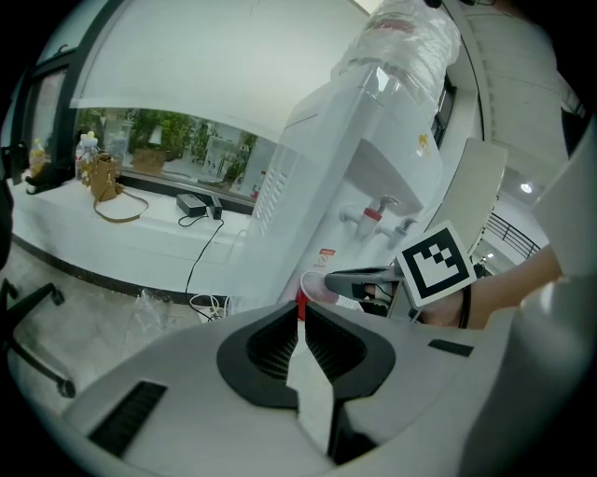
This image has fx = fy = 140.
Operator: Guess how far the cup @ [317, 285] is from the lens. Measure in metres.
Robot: 0.243 metres
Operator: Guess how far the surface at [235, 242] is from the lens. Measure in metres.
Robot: 0.475 metres
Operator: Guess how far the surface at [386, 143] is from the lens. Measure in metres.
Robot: 0.135 metres
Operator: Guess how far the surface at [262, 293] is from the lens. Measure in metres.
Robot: 0.224 metres
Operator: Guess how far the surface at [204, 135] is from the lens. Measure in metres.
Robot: 0.549 metres
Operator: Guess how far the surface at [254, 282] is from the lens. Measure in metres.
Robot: 0.281 metres
